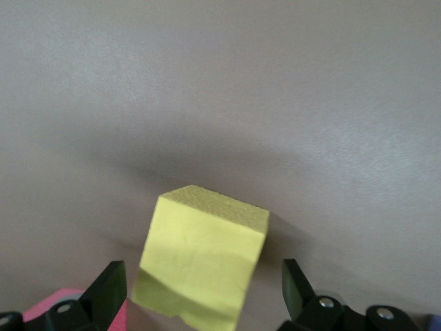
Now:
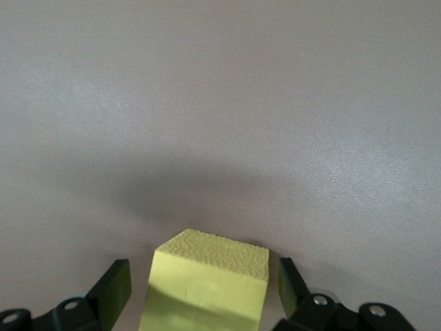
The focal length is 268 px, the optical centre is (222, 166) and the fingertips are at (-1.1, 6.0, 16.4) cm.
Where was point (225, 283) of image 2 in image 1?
[224, 232]
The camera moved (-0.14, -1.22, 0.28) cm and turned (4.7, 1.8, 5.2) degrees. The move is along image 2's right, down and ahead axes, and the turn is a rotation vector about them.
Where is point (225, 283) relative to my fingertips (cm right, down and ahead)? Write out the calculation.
Match in image 1: (224, 232)
Lens distortion: small
With the camera's turn undone = (224, 232) rotated by (-4.7, -1.8, -5.2) degrees = (223, 256)
Parallax in y = 256 - 283 = -27 px
Pixels from centre = 256 - 166 = 90 px
Depth = (focal length * move down - pixels from centre * move ahead) / parallax = (268 * (-1.22) - 90 * 0.28) / (-27) = (-326.96 - 25.2) / (-27) = -352.16 / (-27) = 13.0 cm
Right of the camera = (x - centre x) * depth / focal length = (225 - 222) * 13.0 / 268 = 0.1 cm
Down from the camera = (y - centre y) * depth / focal length = (283 - 166) * 13.0 / 268 = 5.7 cm
Offset = (right, down, depth) - fingertips = (0.1, 5.7, 13.0) - (-1.1, 6.0, 16.4) = (1.2, -0.3, -3.4) cm
Is that point where the fingertips would close? maybe
